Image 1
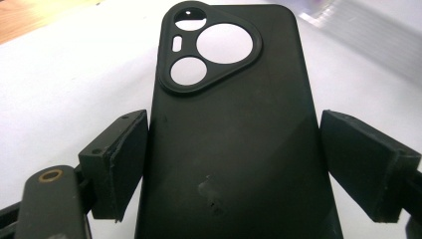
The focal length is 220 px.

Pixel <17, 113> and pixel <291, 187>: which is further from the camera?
pixel <17, 113>
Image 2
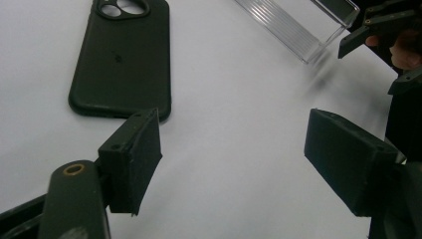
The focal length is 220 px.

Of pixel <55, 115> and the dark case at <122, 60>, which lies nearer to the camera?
pixel <55, 115>
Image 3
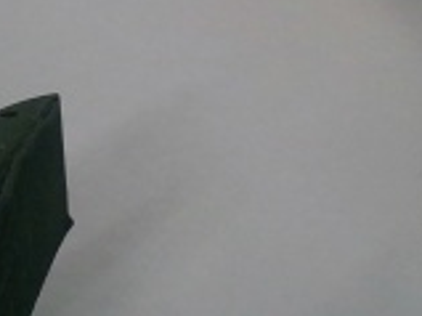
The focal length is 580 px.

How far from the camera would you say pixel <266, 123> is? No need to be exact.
approx. 192 mm
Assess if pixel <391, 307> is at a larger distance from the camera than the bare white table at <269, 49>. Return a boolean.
false
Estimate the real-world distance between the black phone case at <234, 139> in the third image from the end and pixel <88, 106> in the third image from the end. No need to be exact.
approx. 146 mm
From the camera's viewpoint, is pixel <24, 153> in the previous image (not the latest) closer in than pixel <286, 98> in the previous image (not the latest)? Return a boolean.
true
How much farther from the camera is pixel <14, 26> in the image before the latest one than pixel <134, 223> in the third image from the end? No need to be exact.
40 mm
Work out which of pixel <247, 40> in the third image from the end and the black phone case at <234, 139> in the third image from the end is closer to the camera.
the black phone case at <234, 139> in the third image from the end
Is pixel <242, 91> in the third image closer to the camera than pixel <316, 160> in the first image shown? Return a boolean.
false
